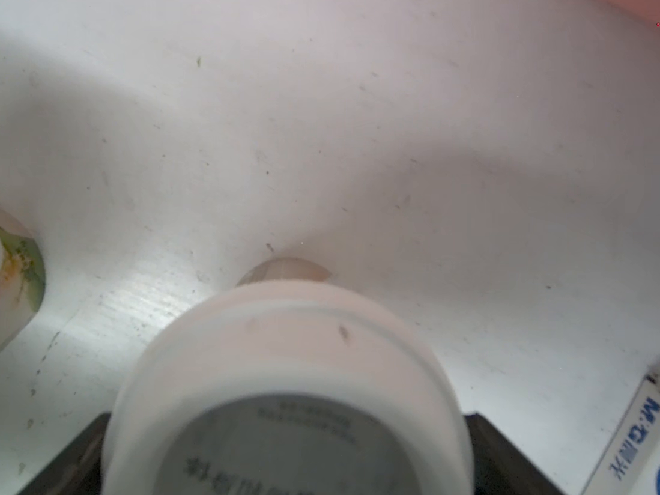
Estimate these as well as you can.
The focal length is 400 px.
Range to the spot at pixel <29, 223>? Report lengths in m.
0.126 m
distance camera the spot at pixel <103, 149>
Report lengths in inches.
4.9 in
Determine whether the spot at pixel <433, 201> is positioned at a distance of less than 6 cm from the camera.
Nope
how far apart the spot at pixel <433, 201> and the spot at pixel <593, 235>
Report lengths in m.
0.056 m
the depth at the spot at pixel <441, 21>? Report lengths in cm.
12.8 cm
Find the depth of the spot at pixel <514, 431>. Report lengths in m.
0.166 m
